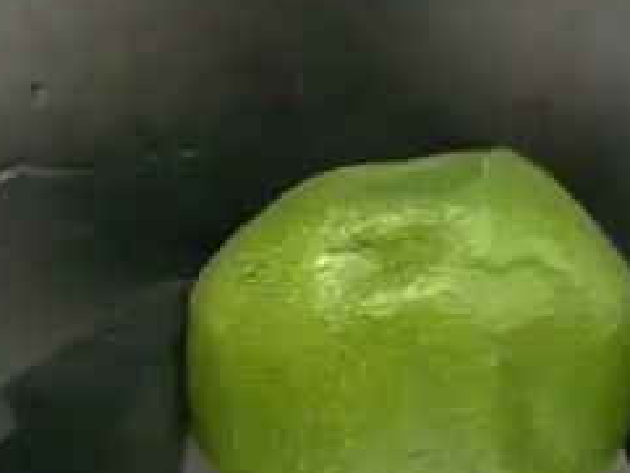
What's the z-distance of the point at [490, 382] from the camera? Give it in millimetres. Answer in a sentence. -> It's roughly 90 millimeters from the lens.
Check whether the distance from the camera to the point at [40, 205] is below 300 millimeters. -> yes
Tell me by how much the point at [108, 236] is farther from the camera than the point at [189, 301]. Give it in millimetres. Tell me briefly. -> About 32 millimeters.
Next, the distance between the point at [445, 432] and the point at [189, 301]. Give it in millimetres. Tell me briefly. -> 33 millimeters or so.
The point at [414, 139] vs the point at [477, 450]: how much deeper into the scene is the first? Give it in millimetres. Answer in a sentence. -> That's about 36 millimeters.
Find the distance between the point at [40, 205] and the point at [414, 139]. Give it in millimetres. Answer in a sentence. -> I'd say 58 millimeters.
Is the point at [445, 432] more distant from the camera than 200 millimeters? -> no
